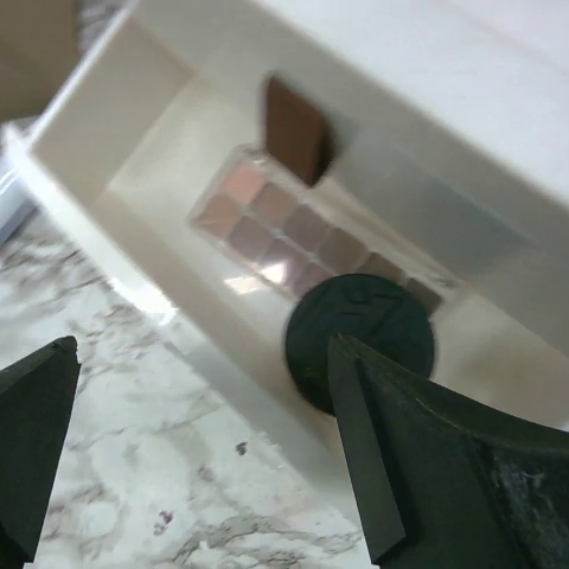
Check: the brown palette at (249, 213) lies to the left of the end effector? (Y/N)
N.
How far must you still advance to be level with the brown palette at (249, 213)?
Approximately 10.7 cm.
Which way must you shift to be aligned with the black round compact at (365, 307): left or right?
Right!
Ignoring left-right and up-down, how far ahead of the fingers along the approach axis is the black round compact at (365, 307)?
Looks like 3.5 cm.
